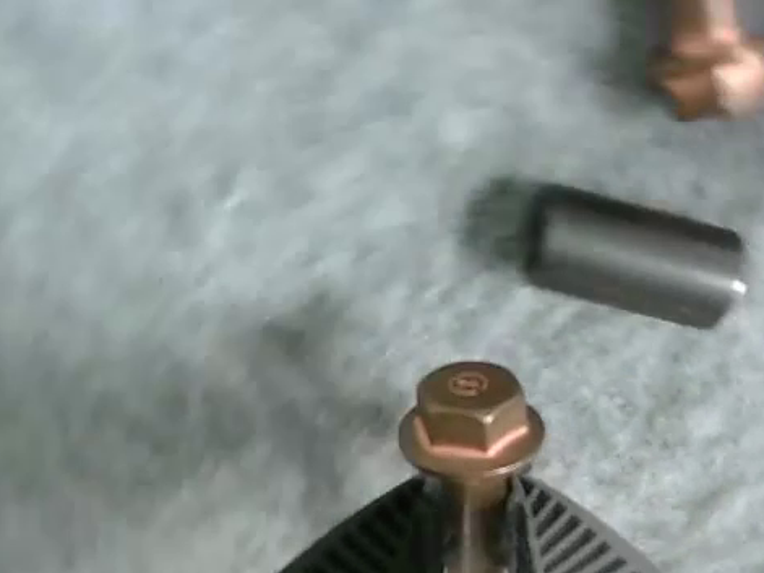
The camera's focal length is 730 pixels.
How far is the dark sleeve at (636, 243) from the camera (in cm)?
12.2
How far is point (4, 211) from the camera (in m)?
0.124
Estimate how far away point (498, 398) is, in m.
0.107
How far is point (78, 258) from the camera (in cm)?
12.9
